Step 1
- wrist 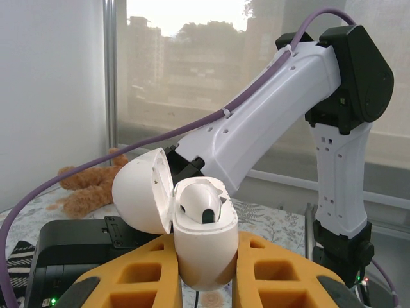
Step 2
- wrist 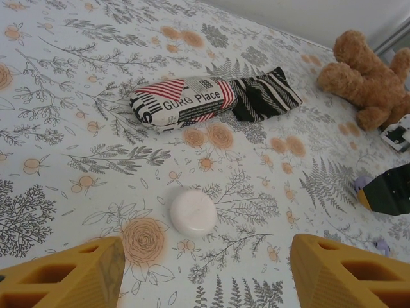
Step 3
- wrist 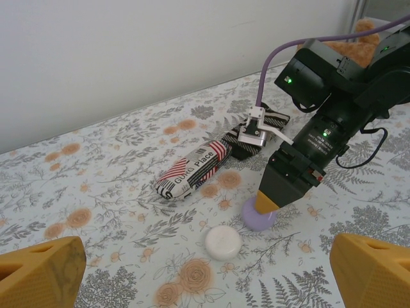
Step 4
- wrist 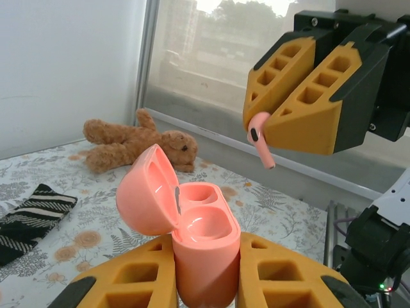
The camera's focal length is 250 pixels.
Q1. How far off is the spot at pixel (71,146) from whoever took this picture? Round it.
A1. Its depth is about 71 cm.

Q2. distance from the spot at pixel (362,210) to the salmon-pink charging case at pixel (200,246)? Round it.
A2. approx 85 cm

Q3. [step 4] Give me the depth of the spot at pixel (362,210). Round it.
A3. It's about 75 cm away.

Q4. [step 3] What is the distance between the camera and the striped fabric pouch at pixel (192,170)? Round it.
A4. The striped fabric pouch at pixel (192,170) sits about 43 cm away.

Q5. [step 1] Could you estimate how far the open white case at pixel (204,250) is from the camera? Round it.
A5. The camera is 7 cm from the open white case at pixel (204,250).

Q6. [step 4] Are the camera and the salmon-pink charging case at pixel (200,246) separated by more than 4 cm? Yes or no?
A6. Yes.

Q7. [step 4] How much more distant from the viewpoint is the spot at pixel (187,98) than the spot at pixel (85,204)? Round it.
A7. Estimated 44 cm.

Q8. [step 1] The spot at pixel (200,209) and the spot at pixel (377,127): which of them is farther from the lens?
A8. The farther one is the spot at pixel (377,127).

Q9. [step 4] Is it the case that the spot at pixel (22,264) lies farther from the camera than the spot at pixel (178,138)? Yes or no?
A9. No.

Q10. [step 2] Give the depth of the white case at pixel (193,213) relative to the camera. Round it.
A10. It's 25 cm away.

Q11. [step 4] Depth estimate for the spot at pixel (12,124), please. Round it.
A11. I'd estimate 62 cm.

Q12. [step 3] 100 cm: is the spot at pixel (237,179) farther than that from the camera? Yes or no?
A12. No.

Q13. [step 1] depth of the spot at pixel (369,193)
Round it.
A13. Roughly 74 cm from the viewpoint.

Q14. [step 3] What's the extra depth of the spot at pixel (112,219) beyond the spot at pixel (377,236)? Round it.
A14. The gap is 7 cm.

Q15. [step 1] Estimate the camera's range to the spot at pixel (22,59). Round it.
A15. 65 cm or so.

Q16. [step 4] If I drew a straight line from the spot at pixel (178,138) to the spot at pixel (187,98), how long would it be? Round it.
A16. About 29 cm apart.

